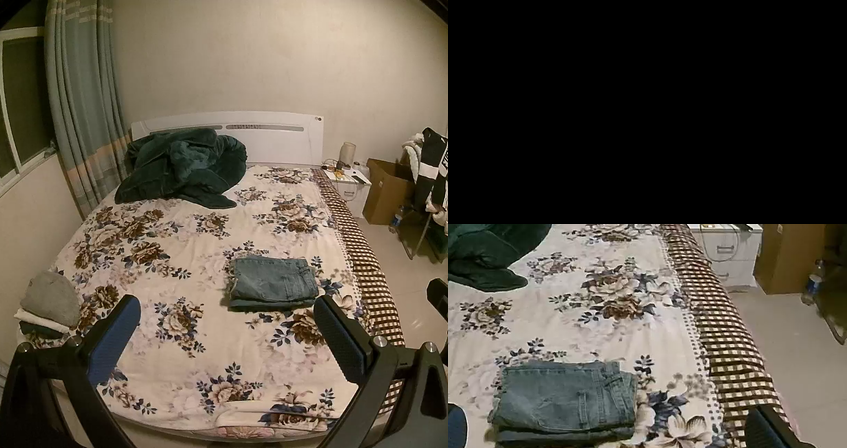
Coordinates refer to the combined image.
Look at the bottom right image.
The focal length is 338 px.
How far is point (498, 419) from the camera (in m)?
0.73
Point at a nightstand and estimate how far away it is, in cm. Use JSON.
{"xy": [727, 240], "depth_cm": 182.7}
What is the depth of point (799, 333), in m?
1.74
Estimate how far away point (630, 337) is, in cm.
104.7
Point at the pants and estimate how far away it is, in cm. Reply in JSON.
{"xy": [566, 398], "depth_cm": 80.0}
